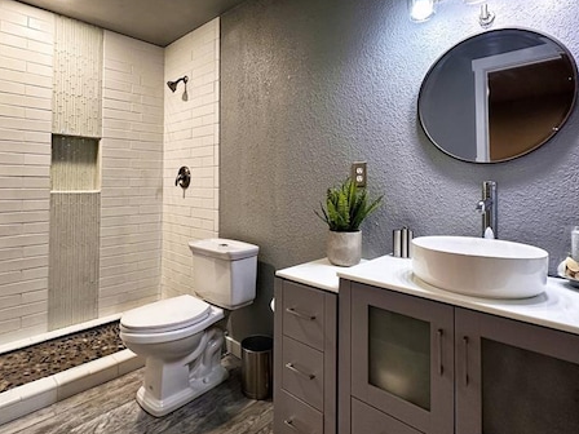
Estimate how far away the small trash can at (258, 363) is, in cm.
188.8
